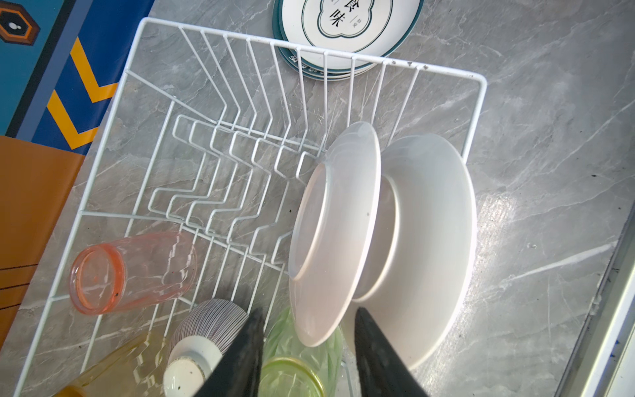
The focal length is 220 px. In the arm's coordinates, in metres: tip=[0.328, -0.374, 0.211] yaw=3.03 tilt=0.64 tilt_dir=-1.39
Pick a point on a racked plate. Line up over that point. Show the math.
Racked plate: at (333, 223)
Going straight down, the gripper lands at: (322, 293)
Error right in the image: about 0.008 m
Error up in the image: about 0.040 m
Image right, in the arm's axes = (cos(yaw), sin(yaw)) = (cos(3.03), sin(3.03)) = (-0.994, 0.111)
Image up, in the arm's axes = (-sin(yaw), cos(yaw)) = (-0.111, -0.994)
Move = error right * image right + error up * image up = 0.008 * (-0.994, 0.111) + 0.040 * (-0.111, -0.994) = (-0.012, -0.039) m
Target = tip + move = (0.328, -0.374) + (-0.012, -0.039) = (0.316, -0.413) m
Length of the move = sqrt((-0.012)^2 + (-0.039)^2) = 0.041 m
Lined up before the move (within 0.02 m)? 0.041 >= 0.02, so no
